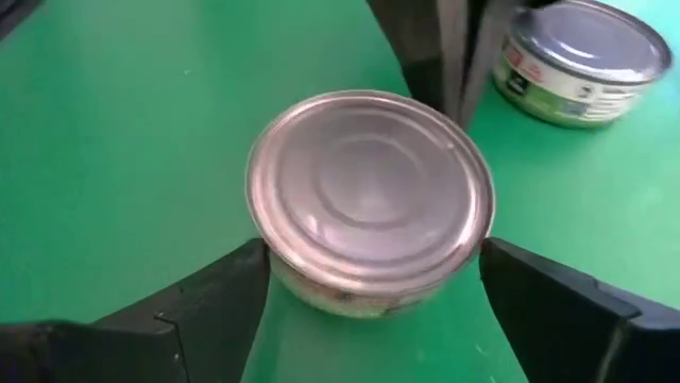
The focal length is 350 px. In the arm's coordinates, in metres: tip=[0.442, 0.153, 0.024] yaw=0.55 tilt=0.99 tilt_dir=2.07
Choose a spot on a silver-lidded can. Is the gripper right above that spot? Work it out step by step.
Silver-lidded can: at (370, 197)
Where the gripper would land: (376, 251)
Error right in the picture ≈ -0.002 m
Error up in the picture ≈ 0.016 m
Picture right, in the arm's axes = (cos(yaw), sin(yaw)) = (cos(0.55), sin(0.55)) = (0.853, 0.523)
Picture up, in the arm's axes = (-sin(yaw), cos(yaw)) = (-0.523, 0.853)
Move = error right · picture right + error up · picture up = -0.002 · (0.853, 0.523) + 0.016 · (-0.523, 0.853) = (-0.010, 0.013) m
Target = tip + move = (0.442, 0.153) + (-0.010, 0.013) = (0.432, 0.166) m
Length of the move = √((-0.010)² + 0.013²) = 0.016 m
Lined up (within 0.02 m)? 0.016 < 0.02, so yes
